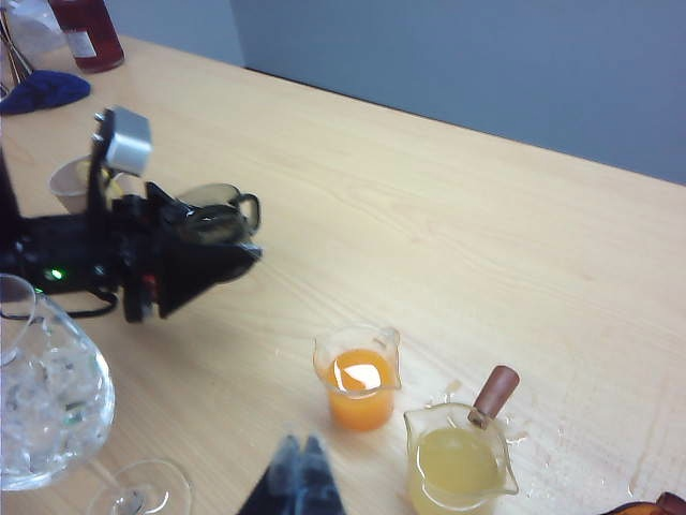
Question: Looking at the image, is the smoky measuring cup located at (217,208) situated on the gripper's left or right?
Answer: Left.

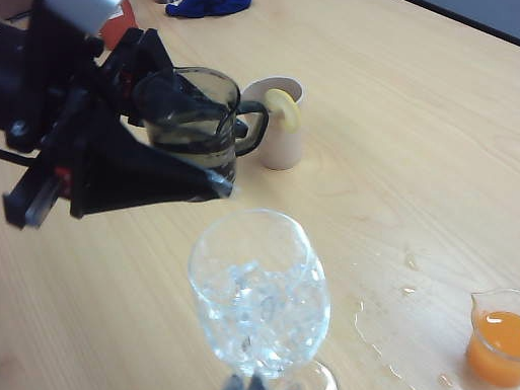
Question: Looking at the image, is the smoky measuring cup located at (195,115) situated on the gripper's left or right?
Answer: Left.

